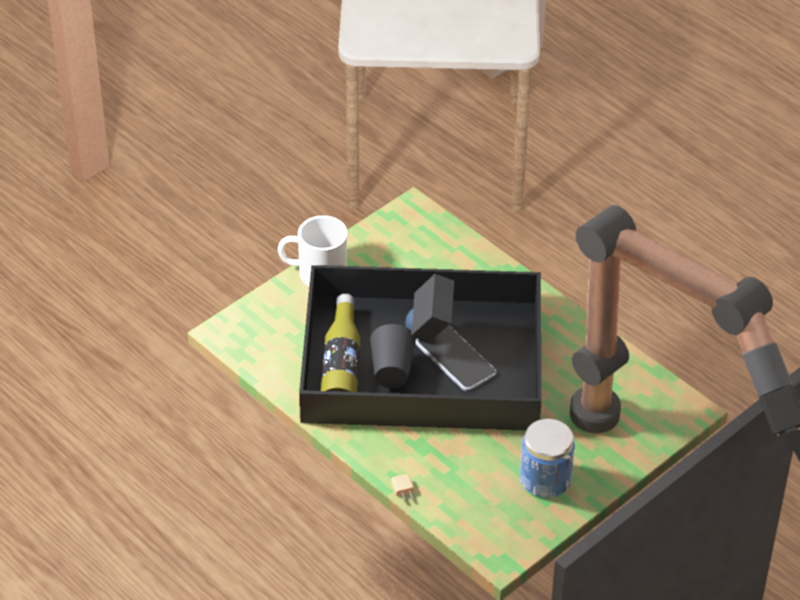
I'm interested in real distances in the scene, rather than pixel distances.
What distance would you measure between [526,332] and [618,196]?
140.4 centimetres

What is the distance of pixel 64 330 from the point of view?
4886 millimetres

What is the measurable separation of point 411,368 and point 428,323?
10.8cm

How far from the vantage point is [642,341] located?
487.4 cm

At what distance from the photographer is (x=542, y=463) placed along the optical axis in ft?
11.611

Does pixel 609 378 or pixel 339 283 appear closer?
pixel 609 378

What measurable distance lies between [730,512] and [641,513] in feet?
1.035

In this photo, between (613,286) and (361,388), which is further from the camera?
(361,388)

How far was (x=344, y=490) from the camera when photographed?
4576mm

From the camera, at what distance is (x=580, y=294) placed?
497.3 centimetres

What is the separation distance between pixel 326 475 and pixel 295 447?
10.1 cm

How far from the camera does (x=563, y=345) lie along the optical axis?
12.597 feet

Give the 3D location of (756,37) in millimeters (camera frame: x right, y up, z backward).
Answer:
(900, 663, -5609)

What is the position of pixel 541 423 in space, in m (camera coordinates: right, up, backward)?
(0.228, -0.199, -3.572)

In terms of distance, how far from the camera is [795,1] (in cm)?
571.2

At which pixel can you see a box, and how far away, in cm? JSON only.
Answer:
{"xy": [432, 307], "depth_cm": 371.8}

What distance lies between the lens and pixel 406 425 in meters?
3.706

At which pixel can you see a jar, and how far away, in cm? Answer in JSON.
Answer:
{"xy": [547, 458], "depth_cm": 353.2}

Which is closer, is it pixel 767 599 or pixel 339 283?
pixel 339 283
